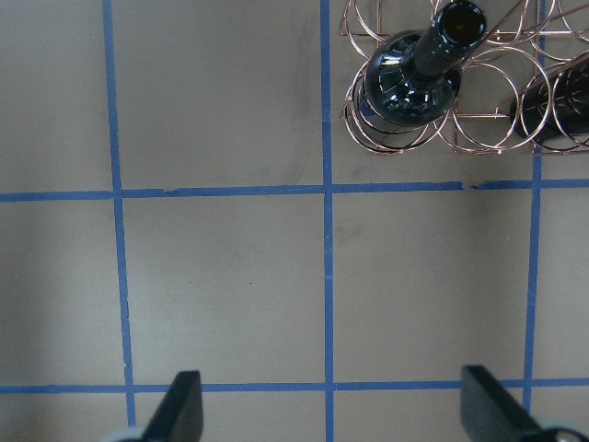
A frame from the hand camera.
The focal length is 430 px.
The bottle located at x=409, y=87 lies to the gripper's right.
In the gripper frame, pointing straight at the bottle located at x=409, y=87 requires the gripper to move up.
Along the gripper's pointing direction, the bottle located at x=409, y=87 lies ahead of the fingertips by 15 cm.
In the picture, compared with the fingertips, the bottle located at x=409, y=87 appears higher.
